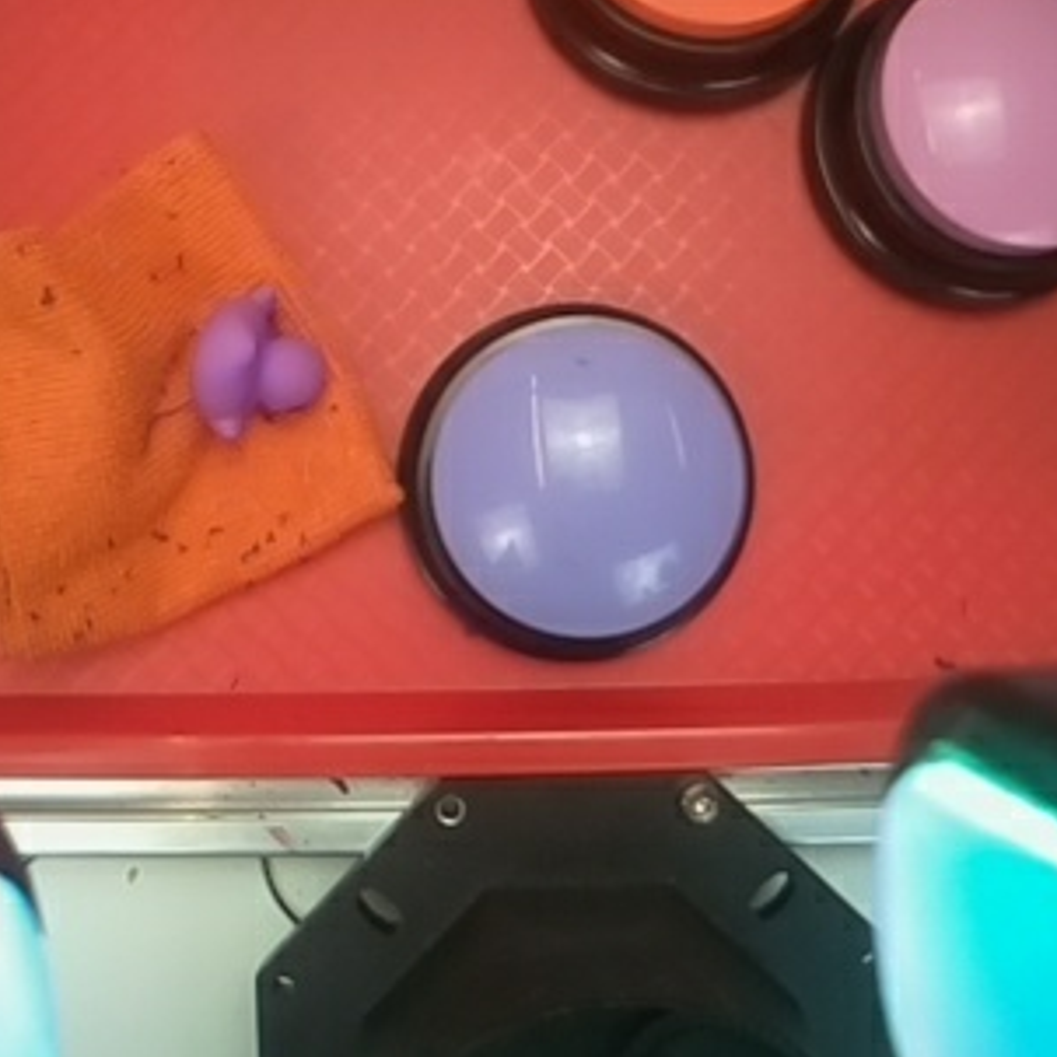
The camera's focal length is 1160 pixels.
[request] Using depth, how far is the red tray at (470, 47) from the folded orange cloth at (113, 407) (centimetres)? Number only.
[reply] 13.2
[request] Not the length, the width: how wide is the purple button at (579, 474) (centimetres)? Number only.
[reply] 8.0
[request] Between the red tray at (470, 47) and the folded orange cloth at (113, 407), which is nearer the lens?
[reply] folded orange cloth
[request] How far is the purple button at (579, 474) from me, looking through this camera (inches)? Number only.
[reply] 10.0
